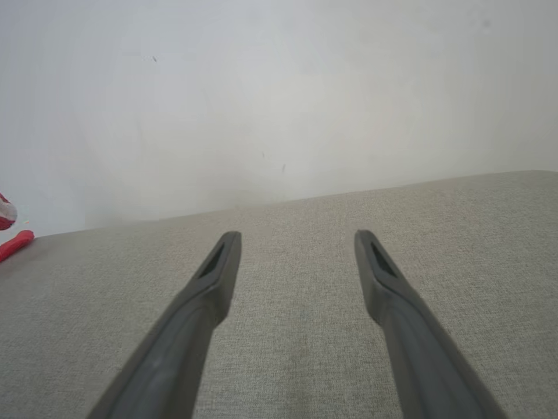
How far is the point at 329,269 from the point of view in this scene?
260 mm

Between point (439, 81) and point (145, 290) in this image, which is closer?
point (145, 290)

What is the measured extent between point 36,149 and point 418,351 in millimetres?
802

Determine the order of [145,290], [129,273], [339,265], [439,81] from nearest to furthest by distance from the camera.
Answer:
[339,265] → [145,290] → [129,273] → [439,81]

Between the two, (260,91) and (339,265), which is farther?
(260,91)

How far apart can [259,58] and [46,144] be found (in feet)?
1.589

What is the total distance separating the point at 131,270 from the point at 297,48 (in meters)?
0.409

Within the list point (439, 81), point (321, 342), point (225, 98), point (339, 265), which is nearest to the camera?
point (321, 342)

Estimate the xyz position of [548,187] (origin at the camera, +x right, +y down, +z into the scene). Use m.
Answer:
(0.336, -0.028, 0.318)

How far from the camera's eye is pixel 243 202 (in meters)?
0.613

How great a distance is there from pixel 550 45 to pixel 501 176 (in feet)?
0.799

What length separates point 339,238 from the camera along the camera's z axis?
0.300 m

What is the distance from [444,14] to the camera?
0.406 m

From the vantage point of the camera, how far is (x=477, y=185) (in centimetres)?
34.8

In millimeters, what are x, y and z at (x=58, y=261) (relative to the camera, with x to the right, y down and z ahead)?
(-298, 71, 408)

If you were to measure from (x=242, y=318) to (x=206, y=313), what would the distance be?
16.6cm

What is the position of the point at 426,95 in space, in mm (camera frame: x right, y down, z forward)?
(253, -196, 461)

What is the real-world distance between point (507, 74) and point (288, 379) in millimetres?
552

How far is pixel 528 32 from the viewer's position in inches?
15.47

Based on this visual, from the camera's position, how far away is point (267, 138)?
0.543 metres

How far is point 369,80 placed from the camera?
1.538ft

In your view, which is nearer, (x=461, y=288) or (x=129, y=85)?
(x=461, y=288)

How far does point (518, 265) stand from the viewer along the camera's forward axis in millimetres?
215
